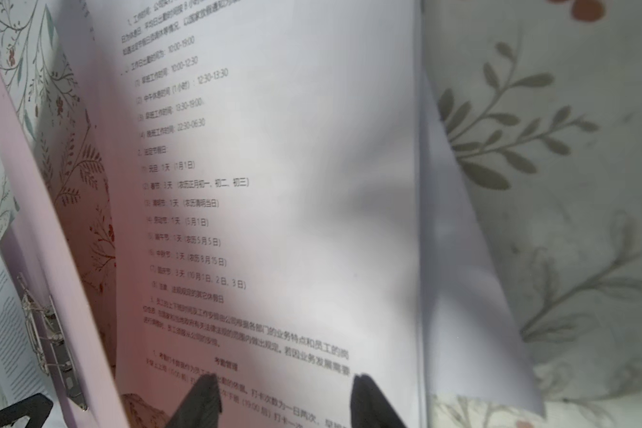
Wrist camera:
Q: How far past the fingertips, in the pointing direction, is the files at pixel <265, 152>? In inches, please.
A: 3.1 in.
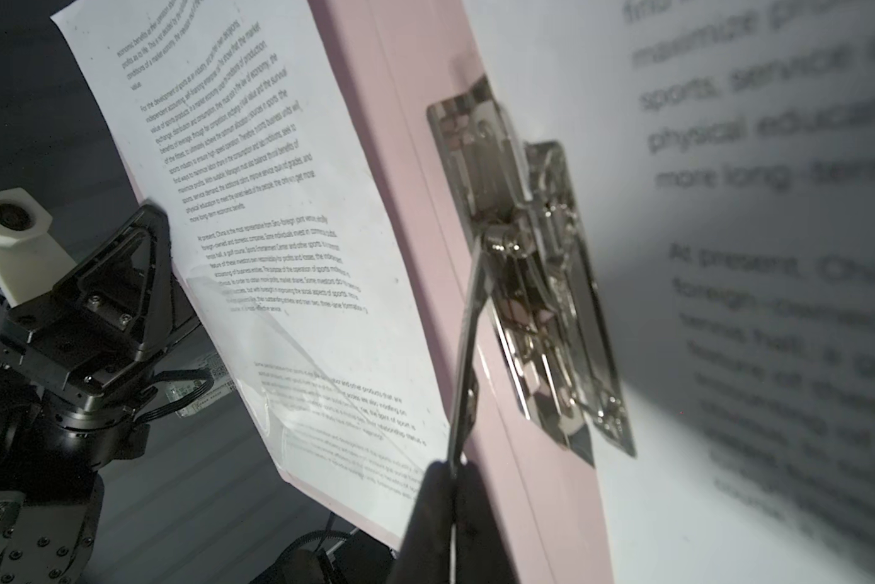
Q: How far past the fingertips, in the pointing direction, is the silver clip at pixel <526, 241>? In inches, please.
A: 0.8 in.
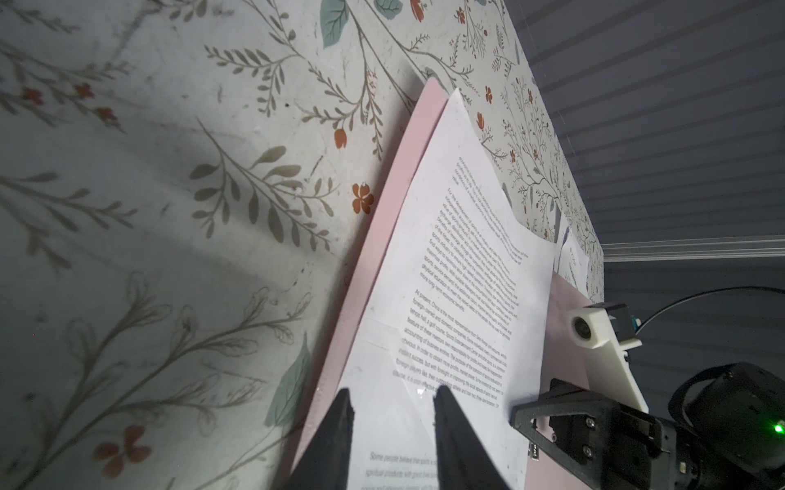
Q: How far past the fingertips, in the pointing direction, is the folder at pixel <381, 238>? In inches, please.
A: 3.1 in.
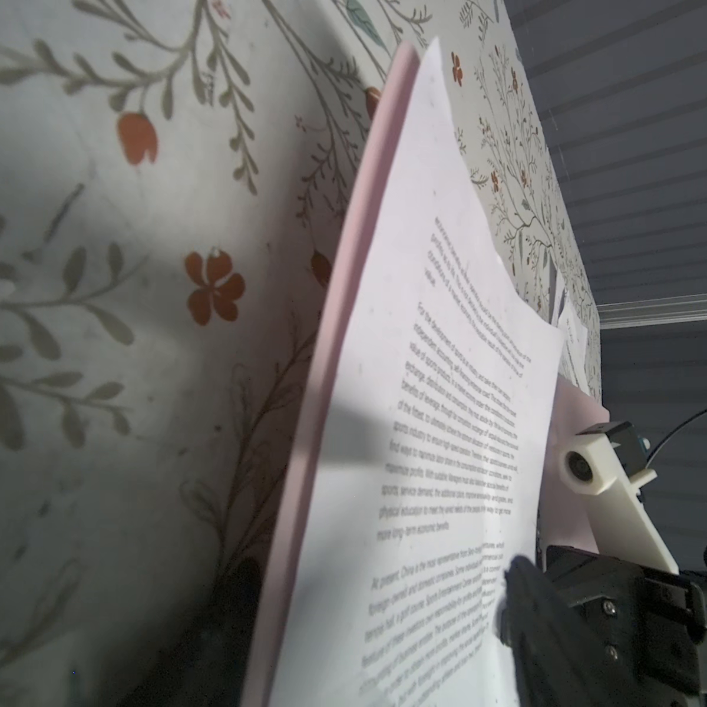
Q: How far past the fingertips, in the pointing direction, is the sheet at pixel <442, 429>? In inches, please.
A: 2.2 in.
